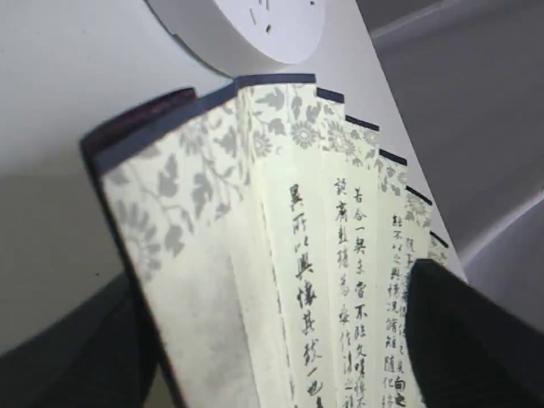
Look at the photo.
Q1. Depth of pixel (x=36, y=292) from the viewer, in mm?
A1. 168 mm

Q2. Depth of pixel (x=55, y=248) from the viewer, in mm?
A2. 175 mm

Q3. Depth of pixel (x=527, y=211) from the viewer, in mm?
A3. 1366 mm

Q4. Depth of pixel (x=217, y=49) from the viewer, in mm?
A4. 245 mm

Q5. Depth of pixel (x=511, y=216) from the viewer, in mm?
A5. 1388 mm

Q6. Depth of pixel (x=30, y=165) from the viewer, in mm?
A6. 171 mm

